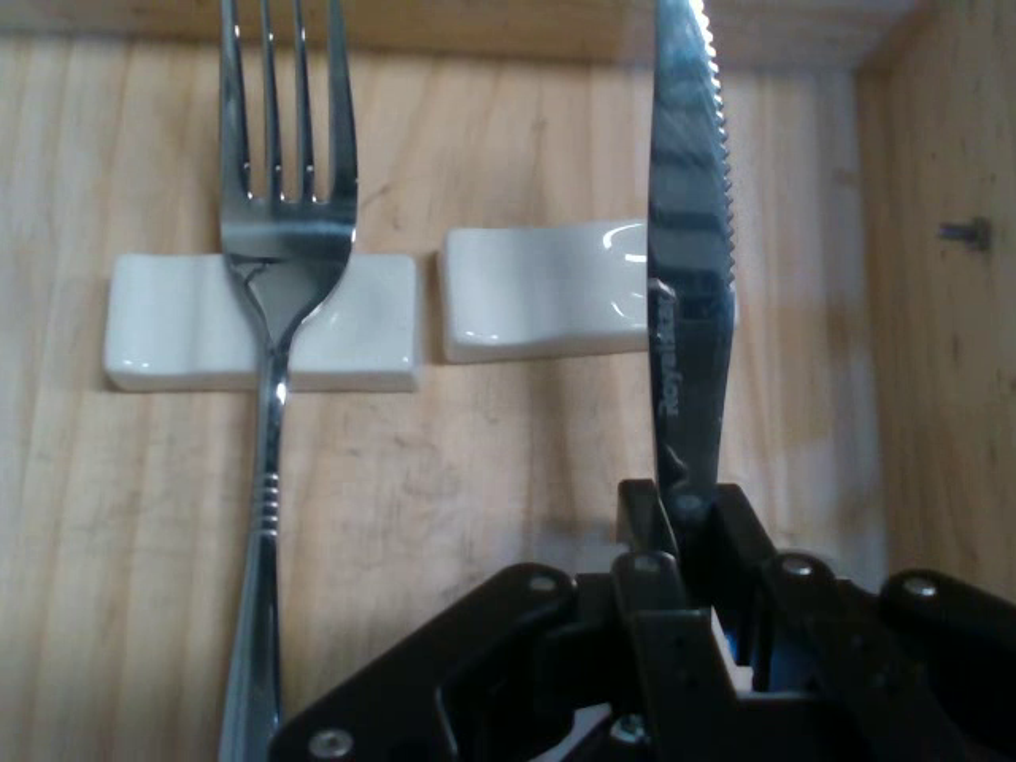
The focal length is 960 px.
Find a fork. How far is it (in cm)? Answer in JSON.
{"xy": [288, 246], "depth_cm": 23.5}
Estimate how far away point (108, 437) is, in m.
0.244
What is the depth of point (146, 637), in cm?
23.3
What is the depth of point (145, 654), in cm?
23.2
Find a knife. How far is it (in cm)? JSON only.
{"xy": [689, 297], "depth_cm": 17.1}
